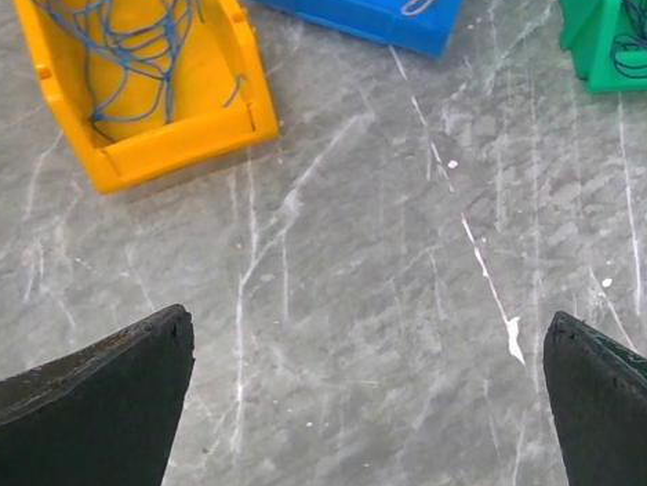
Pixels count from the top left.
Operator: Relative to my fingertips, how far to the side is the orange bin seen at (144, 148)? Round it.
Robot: 15 centimeters left
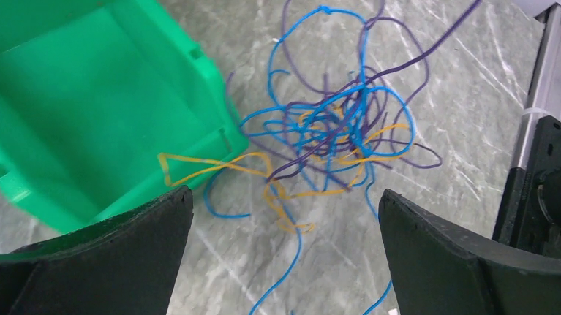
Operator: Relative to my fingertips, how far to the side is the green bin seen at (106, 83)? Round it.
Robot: 14 centimeters left
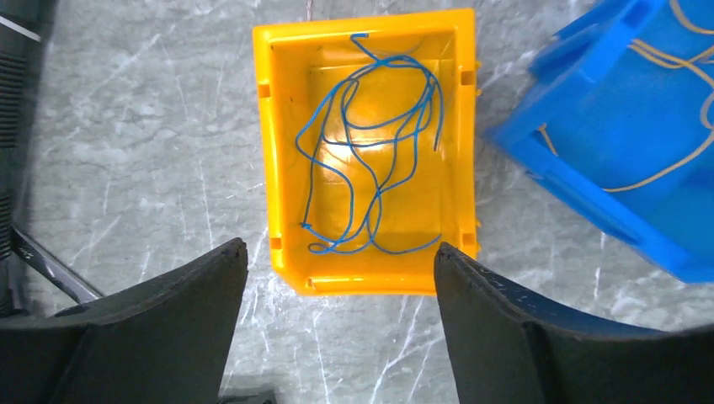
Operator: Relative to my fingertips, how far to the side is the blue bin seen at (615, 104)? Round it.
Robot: 19 centimeters right
